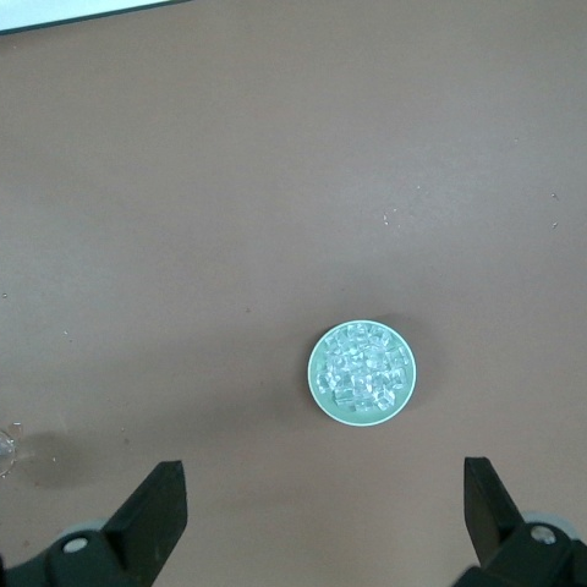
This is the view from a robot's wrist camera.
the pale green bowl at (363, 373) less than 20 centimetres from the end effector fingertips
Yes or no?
no

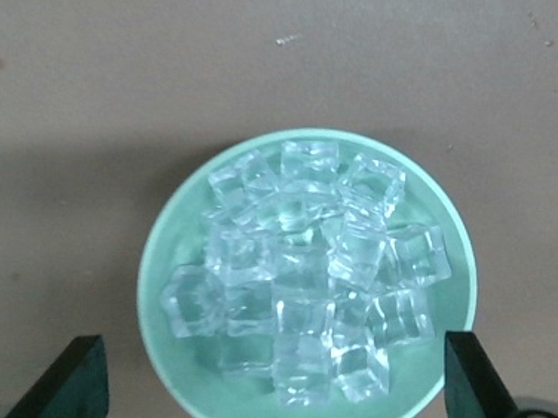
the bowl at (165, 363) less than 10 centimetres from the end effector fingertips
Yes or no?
yes

